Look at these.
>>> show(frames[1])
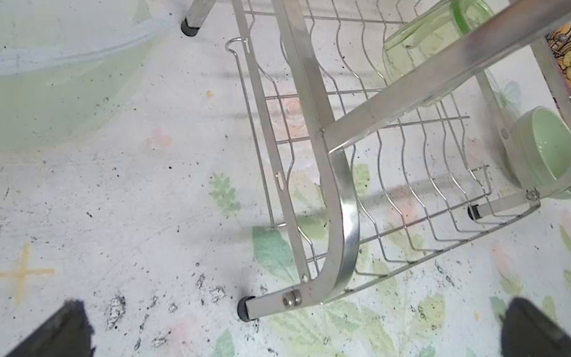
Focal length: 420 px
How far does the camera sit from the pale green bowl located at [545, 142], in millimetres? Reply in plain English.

The camera is separated from the pale green bowl located at [545, 142] by 521 mm.

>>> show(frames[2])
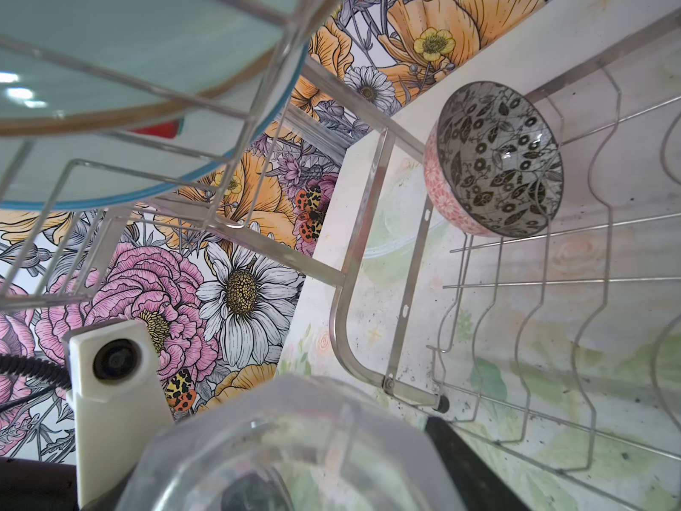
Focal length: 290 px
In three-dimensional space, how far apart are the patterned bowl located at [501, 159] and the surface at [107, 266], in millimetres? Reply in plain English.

A straight line from the patterned bowl located at [501, 159] to the surface at [107, 266] would be 322 mm long.

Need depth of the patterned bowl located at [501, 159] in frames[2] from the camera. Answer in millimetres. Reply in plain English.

The depth of the patterned bowl located at [501, 159] in frames[2] is 282 mm.

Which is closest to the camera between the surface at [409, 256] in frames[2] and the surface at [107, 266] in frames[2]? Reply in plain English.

Of the surface at [409, 256] in frames[2] and the surface at [107, 266] in frames[2], the camera is closer to the surface at [107, 266] in frames[2].

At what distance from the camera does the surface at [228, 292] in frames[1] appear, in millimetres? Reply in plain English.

Looking through the camera, the surface at [228, 292] in frames[1] is about 336 mm away.

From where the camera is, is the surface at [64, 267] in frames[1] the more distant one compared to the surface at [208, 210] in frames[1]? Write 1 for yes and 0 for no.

0

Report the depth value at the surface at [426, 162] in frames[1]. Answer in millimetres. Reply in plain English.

The surface at [426, 162] in frames[1] appears at a camera distance of 493 mm.

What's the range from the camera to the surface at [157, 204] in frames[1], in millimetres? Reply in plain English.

As far as I can tell, the surface at [157, 204] in frames[1] is 324 mm from the camera.

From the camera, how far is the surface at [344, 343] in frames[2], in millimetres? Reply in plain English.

The camera is separated from the surface at [344, 343] in frames[2] by 248 mm.

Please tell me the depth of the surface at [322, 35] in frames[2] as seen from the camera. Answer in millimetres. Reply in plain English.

The surface at [322, 35] in frames[2] sits 563 mm from the camera.

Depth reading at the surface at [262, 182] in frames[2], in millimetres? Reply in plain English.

Looking through the camera, the surface at [262, 182] in frames[2] is about 739 mm away.

